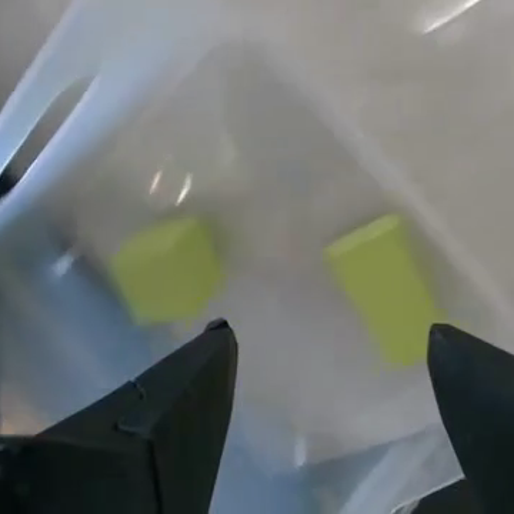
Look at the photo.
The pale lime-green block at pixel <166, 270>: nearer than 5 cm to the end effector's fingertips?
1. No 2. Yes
1
